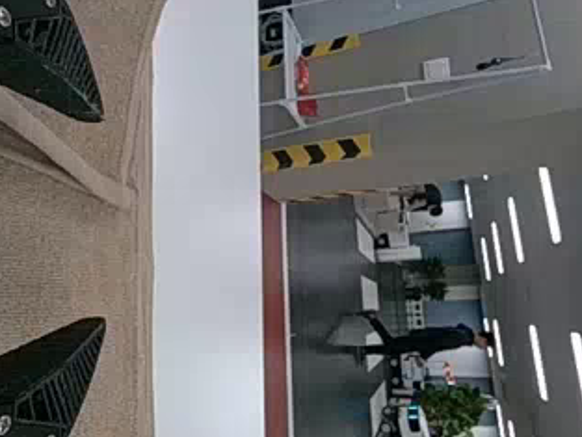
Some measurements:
Tell me the distance from the viewpoint to the point at (417, 105).
(A) 7 ft
(B) 5 ft
(A)

Tell me the distance from the viewpoint to the point at (456, 88).
(A) 10 ft
(B) 15 ft
(C) 7 ft
(C)

Tell me the distance from the viewpoint to the point at (497, 108).
(A) 6 ft
(B) 2 ft
(C) 12 ft
(D) 3 ft
(A)

Tell me the distance from the viewpoint to the point at (287, 322).
(A) 10 ft
(B) 4 ft
(A)

Tell me the distance from the viewpoint to the point at (410, 121).
(A) 7 ft
(B) 4 ft
(A)

Is the separation between the towel located at (39, 266) and the camera under 0.3 ft?
(A) No
(B) Yes
(A)

